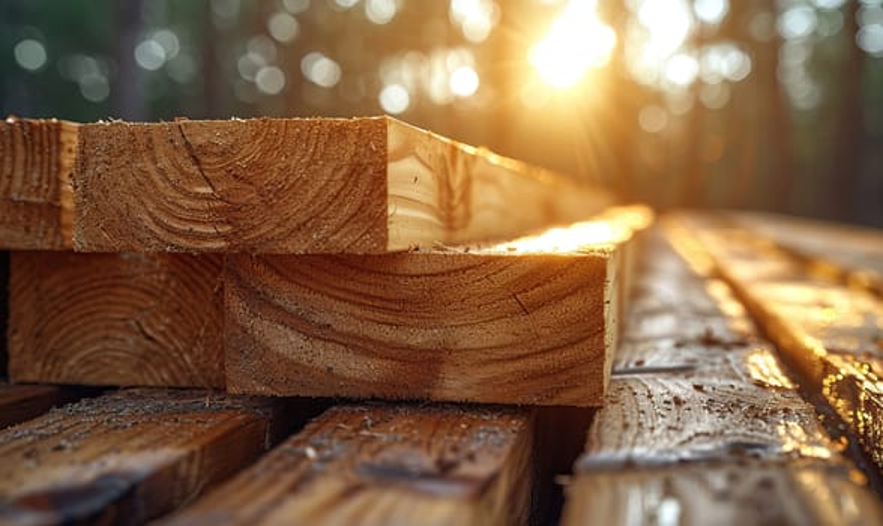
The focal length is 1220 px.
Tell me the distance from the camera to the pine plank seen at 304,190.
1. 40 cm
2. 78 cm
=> 1.
